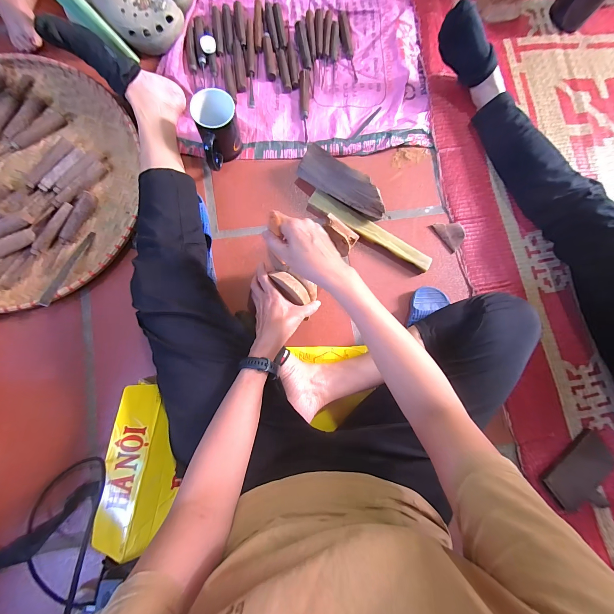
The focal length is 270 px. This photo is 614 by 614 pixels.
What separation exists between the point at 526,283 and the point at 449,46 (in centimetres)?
52.5

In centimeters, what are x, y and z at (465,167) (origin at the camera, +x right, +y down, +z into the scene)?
(36.3, -31.8, 62.6)

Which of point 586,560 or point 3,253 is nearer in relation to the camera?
point 586,560

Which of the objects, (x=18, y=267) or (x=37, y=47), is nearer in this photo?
(x=18, y=267)

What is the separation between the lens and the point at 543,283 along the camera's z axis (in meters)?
0.597

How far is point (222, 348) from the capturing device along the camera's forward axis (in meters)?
0.427

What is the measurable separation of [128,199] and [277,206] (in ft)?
0.982

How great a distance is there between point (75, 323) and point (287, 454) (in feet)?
1.539

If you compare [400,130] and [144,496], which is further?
[400,130]

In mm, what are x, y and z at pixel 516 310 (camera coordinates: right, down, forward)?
(336, 6, 441)

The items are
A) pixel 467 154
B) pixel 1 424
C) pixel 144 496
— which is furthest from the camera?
pixel 467 154

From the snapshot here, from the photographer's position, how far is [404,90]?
2.079ft

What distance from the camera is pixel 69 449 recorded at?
0.529 metres

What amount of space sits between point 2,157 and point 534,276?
1.134m

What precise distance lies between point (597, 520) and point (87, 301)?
1085 millimetres

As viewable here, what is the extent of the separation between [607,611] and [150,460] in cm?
51.9

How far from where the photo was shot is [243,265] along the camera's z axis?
0.568 meters

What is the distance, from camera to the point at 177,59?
58.9cm

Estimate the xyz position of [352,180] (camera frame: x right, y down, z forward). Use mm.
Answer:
(88, -247, 535)

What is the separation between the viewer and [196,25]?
0.614 metres

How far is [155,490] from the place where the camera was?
0.443m

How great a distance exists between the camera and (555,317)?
58.7 centimetres

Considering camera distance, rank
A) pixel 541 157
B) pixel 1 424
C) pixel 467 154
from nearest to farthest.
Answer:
pixel 1 424 < pixel 541 157 < pixel 467 154
